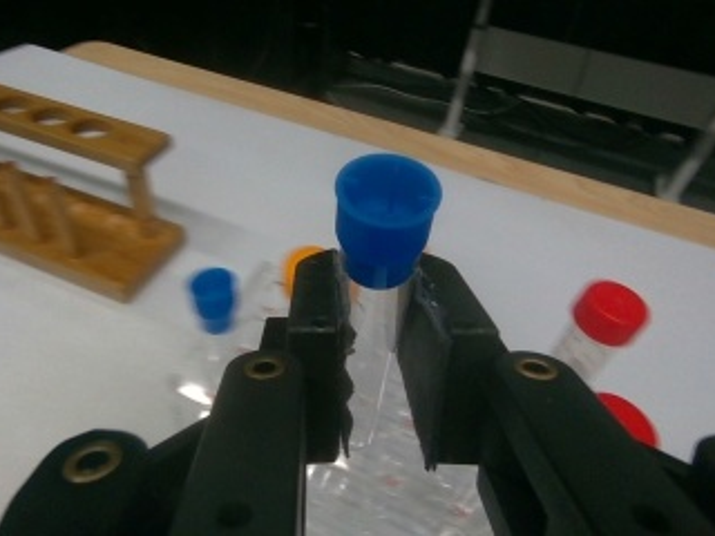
To slip past the wooden tube rack at (101, 242) without contact, should the gripper travel along the right or left part of the frame? -> right
Say someone nudges the wooden tube rack at (101, 242) straight away from the middle of the picture. Would it slide left or right? -> left
